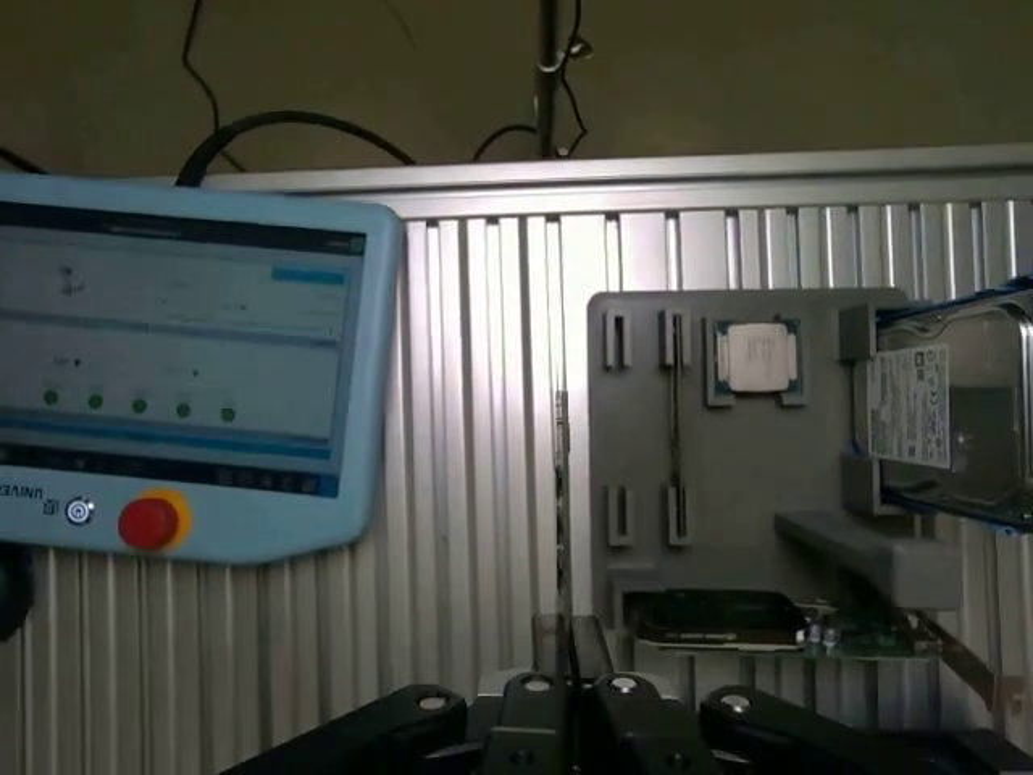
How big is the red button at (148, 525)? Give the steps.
True size ≈ 2.9 cm
Edge pixels: (148, 499), (148, 549)
Size in the image = 549 - 499 = 50 px
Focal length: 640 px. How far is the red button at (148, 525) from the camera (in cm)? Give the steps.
Distance = focal length * true size / size in the image = 640 * 2.9 / 50 = 37.1 cm
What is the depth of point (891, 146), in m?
1.26
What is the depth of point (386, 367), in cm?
40.1
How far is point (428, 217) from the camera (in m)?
0.42
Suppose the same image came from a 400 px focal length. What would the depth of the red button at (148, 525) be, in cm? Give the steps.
Distance = focal length * true size / size in the image = 400 * 2.9 / 50 = 23.2 cm
